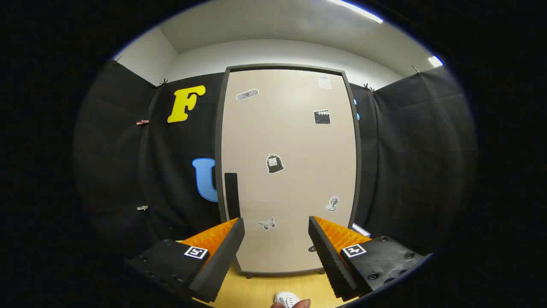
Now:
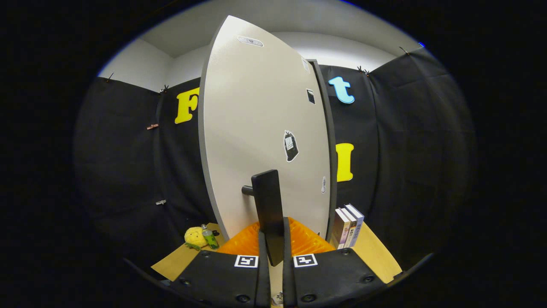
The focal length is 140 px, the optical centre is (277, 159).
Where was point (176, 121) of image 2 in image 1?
[169, 120]
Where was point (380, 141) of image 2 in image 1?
[376, 161]
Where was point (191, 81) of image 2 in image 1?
[191, 78]
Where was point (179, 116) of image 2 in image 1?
[173, 115]
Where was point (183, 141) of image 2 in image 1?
[173, 143]
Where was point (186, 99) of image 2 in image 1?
[183, 97]
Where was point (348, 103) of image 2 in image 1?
hidden
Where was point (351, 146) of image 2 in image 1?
hidden
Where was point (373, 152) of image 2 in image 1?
[369, 171]
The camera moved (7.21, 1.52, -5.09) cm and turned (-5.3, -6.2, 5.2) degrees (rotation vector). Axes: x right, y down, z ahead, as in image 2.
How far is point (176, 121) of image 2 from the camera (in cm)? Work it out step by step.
Match in image 1: (169, 120)
Lens distortion: too large to triangulate
Estimated depth ≈ 77.2 cm
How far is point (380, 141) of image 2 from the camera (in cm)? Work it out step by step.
Match in image 1: (376, 161)
Lens distortion: too large to triangulate
Estimated depth ≈ 79.7 cm
